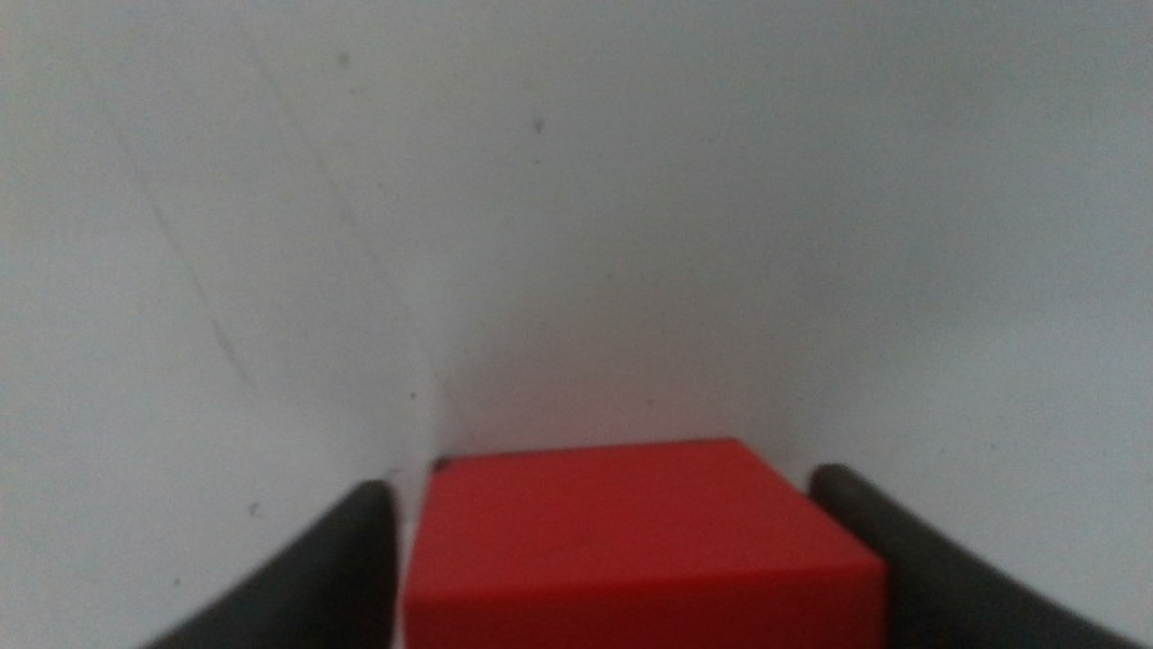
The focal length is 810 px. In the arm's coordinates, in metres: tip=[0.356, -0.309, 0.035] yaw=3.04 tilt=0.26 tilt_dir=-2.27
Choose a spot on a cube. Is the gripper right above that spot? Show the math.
Cube: pixel (642, 552)
Spot straight below the gripper: (602, 537)
Offset right in the picture ≈ 0.001 m
Offset up in the picture ≈ 0.007 m
Picture right, in the arm's axes = (cos(yaw), sin(yaw)) = (cos(3.04), sin(3.04)) = (-0.995, 0.101)
Picture up, in the arm's axes = (-sin(yaw), cos(yaw)) = (-0.101, -0.995)
Move = offset right × picture right + offset up × picture up = 0.001 × (-0.995, 0.101) + 0.007 × (-0.101, -0.995) = (-0.002, -0.007) m
New position = tip + move = (0.356, -0.309) + (-0.002, -0.007) = (0.354, -0.316) m
Length of the move = √((-0.002)² + (-0.007)²) = 0.007 m
Lined up (within 0.02 m)? 0.007 < 0.02, so yes
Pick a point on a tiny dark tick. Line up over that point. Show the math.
Tiny dark tick: pixel (413, 395)
Spot straight below the gripper: (602, 537)
Offset right in the picture ≈ -0.027 m
Offset up in the picture ≈ 0.018 m
Picture right, in the arm's axes = (cos(yaw), sin(yaw)) = (cos(3.04), sin(3.04)) = (-0.995, 0.101)
Picture up, in the arm's axes = (-sin(yaw), cos(yaw)) = (-0.101, -0.995)
Move = offset right × picture right + offset up × picture up = -0.027 × (-0.995, 0.101) + 0.018 × (-0.101, -0.995) = (0.025, -0.021) m
New position = tip + move = (0.356, -0.309) + (0.025, -0.021) = (0.381, -0.330) m
Length of the move = √(0.025² + (-0.021)²) = 0.033 m
Lined up to begin with (within 0.02 m)? 0.033 ≥ 0.02, so no
